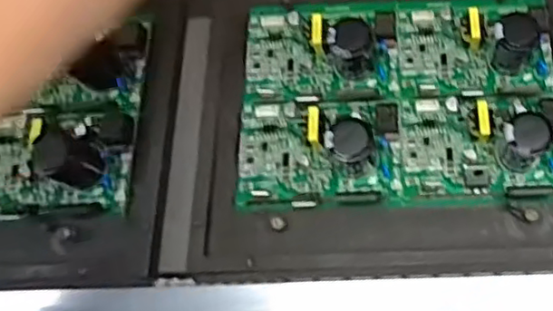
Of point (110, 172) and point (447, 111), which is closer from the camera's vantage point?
point (447, 111)

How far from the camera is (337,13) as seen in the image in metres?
0.43

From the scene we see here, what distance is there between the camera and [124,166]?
1.418 feet

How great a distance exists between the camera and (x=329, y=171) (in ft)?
1.31

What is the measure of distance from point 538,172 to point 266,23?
0.22 metres

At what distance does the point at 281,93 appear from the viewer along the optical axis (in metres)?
0.42

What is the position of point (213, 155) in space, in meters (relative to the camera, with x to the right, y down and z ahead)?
(-0.040, -0.001, 0.417)

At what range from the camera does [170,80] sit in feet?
1.44

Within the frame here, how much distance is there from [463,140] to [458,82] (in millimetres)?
44

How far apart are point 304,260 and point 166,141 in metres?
0.13

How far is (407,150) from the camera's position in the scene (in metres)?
0.39

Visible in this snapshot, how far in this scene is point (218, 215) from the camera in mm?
403

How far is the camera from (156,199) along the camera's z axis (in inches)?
16.34

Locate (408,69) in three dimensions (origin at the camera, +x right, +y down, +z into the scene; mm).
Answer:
(93, -61, 407)

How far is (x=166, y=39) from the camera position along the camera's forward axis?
0.45 meters

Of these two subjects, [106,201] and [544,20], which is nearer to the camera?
[544,20]

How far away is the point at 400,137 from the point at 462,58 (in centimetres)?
7.4

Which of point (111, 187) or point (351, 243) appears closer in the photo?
point (351, 243)

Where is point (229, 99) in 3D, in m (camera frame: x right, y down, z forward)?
(-0.031, -0.040, 0.426)

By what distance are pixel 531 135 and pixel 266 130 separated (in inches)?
7.04

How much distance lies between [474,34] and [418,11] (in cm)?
4.8
